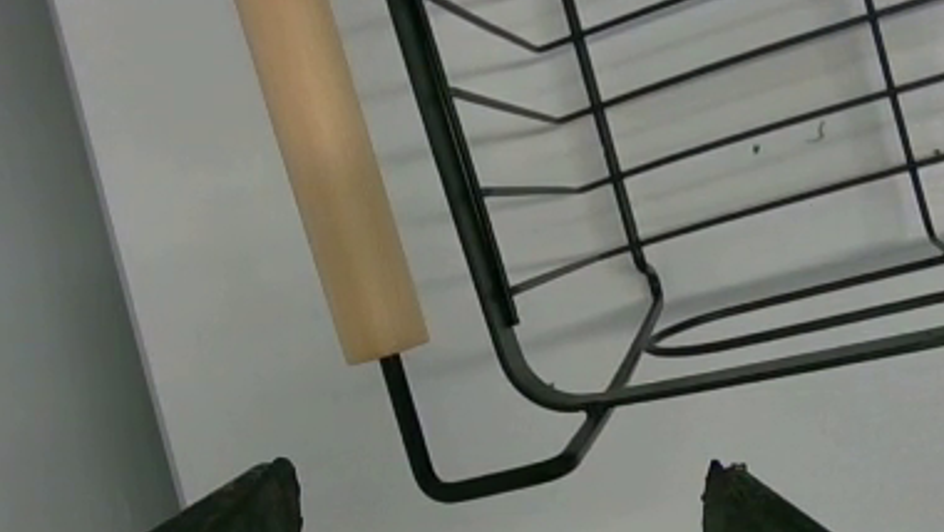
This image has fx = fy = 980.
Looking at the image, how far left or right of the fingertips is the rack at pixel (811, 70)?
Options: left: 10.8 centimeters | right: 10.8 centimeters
right: 10.8 centimeters
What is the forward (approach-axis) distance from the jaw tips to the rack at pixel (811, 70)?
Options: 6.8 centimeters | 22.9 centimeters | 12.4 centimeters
22.9 centimeters
